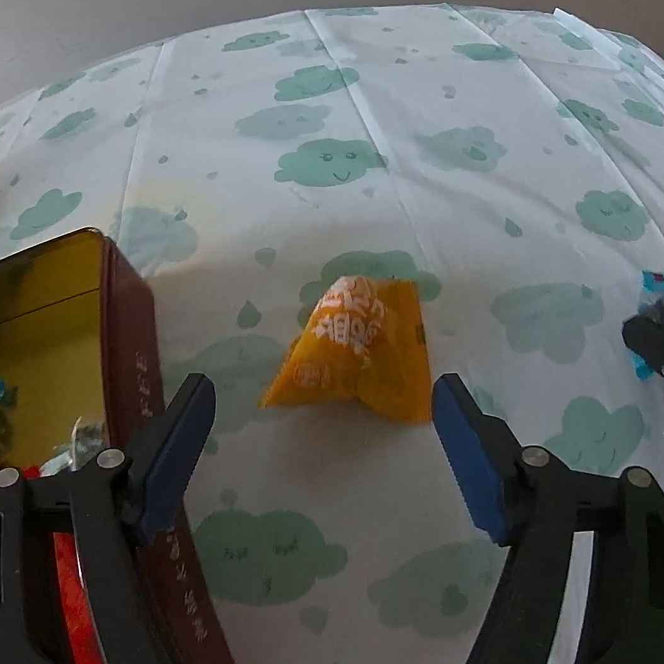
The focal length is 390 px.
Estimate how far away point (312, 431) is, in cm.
15.4
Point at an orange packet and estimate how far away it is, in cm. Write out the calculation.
Pixel: (361, 347)
Edge pixels: (346, 398), (358, 276)
Apparent span = sqrt((358 - 346)^2 + (398 - 276)^2) = 123 px
Actual span ≈ 4.7 cm
Depth = focal length * actual span / apparent span = 390 * 4.7 / 123 = 14.9 cm
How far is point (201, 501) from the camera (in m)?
0.139
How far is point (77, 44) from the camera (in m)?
0.807
